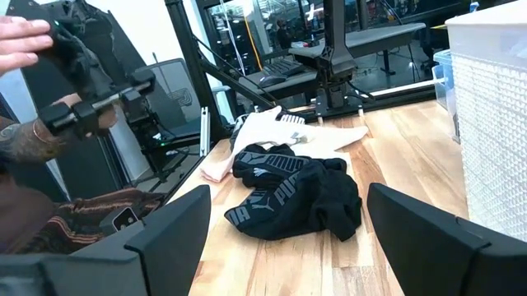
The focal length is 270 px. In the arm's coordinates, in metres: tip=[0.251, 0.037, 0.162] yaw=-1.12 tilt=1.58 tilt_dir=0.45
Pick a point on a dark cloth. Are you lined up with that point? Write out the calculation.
Dark cloth: at (302, 201)
Going straight down, the gripper lands: below the picture
Error right in the picture ≈ 0.001 m
Error up in the picture ≈ 0.204 m
Picture right, in the arm's axes = (cos(yaw), sin(yaw)) = (cos(-1.12), sin(-1.12)) = (0.436, -0.900)
Picture up, in the arm's axes = (-sin(yaw), cos(yaw)) = (0.900, 0.436)
Move = error right · picture right + error up · picture up = 0.001 · (0.436, -0.900) + 0.204 · (0.900, 0.436) = (0.184, 0.088) m
New position = tip + move = (0.251, 0.037) + (0.184, 0.088) = (0.435, 0.125) m
Length of the move = √(0.184² + 0.088²) = 0.204 m
Lined up (within 0.02 m)? 0.204 ≥ 0.02, so no
